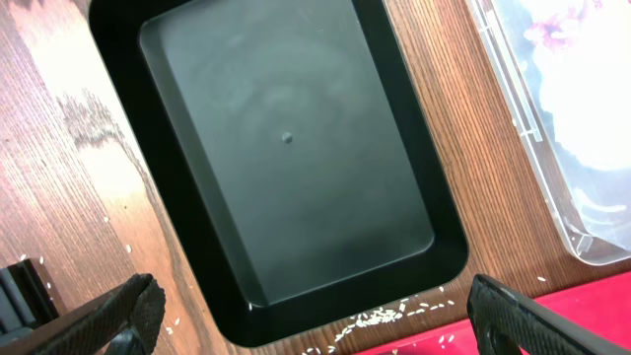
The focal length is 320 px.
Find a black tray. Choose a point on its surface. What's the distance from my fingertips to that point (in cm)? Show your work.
Where the fingertips would meet: at (312, 291), depth ≈ 9.5 cm
Black tray: at (263, 85), depth ≈ 25.1 cm
Ahead = object depth − fingertip depth = 25.1 − 9.5 = 15.6 cm
Right of the fingertips ≈ -4.0 cm
Down from the fingertips ≈ -10.6 cm
Distance = √(ahead² + right² + down²) = √(15.6² + (-4.0)² + (-10.6)²) = 19.3 cm
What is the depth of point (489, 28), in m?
0.237
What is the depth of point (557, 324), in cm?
6.4
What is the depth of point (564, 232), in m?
0.248
